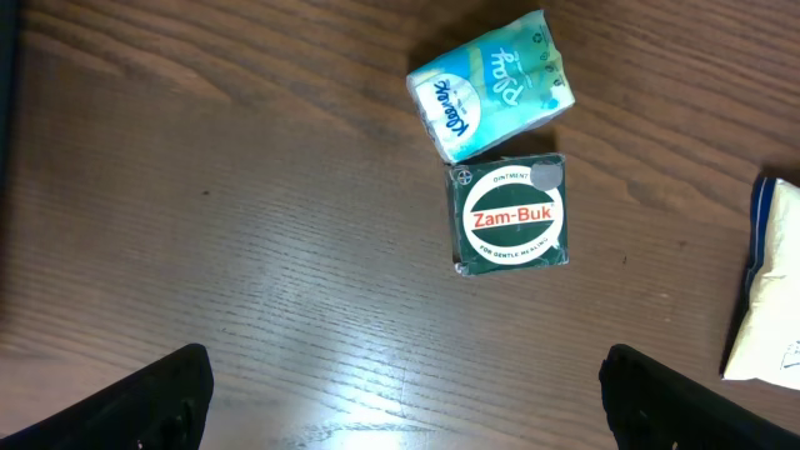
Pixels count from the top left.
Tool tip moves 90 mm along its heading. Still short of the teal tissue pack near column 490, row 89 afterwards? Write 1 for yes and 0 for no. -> 1
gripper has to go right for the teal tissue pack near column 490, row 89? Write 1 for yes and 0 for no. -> 1
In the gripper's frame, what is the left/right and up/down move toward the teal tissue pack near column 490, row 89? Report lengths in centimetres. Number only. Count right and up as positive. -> +4.4, +4.4
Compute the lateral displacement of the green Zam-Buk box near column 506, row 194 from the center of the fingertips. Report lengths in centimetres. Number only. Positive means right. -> +5.7
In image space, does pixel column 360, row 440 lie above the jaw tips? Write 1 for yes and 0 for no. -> 0
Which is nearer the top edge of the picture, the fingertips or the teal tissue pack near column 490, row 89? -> the teal tissue pack near column 490, row 89
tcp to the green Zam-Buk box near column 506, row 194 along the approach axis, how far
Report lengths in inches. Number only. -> 5.4
